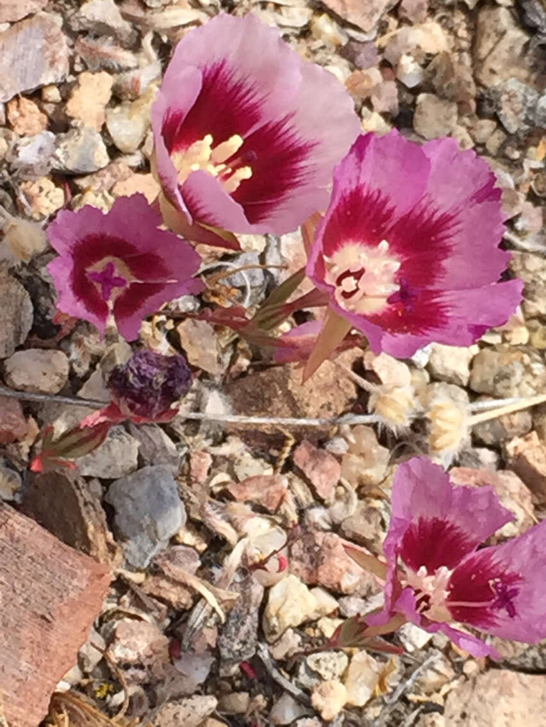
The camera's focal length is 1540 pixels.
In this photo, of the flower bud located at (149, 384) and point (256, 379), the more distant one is point (256, 379).
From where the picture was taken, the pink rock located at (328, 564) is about 16.2 cm away.
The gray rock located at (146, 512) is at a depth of 15.5 cm.
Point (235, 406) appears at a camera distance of 16.6 cm.
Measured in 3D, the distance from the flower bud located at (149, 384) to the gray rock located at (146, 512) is 2.0 cm.
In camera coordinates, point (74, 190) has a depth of 16.4 cm.
